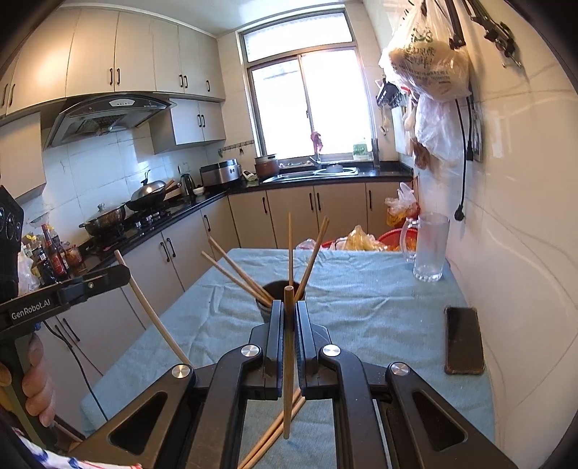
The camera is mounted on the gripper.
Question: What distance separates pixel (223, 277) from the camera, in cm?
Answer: 62.0 centimetres

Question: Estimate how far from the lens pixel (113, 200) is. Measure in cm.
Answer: 123.5 centimetres

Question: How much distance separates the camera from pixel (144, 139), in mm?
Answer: 1424 millimetres

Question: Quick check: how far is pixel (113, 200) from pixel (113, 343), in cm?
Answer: 102.2 centimetres

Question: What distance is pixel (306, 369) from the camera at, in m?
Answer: 0.072 metres

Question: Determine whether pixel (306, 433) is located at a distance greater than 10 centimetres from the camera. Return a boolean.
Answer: true

